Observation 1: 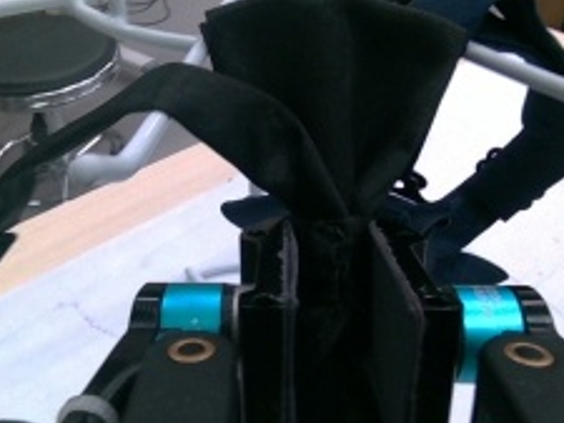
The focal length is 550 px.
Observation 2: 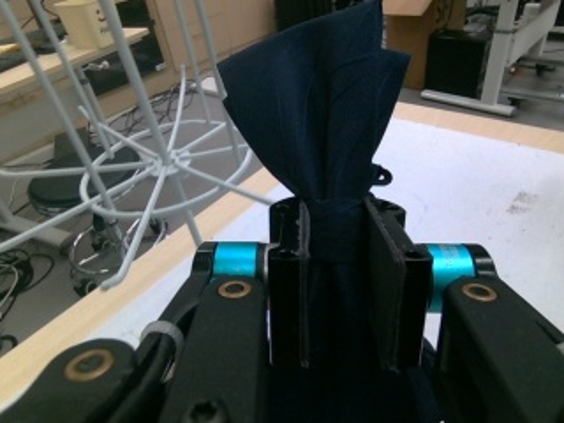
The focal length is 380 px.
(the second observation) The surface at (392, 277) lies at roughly 3.0 inches from the camera.
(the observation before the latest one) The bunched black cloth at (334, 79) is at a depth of 3.9 inches.
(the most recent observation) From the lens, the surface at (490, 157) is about 21.4 inches away.
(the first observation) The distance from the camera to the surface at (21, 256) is 13.7 inches.
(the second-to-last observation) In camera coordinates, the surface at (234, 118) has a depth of 3.7 inches.
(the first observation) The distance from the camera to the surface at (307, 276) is 3.8 inches.
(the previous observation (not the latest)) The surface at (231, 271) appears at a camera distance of 12.9 inches.
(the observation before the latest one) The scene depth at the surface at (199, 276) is 12.8 inches.
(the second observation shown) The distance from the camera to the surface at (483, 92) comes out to 77.4 inches.
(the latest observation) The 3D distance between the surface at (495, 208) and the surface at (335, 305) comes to 17.5 inches.
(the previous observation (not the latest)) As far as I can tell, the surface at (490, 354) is 2.7 inches from the camera.
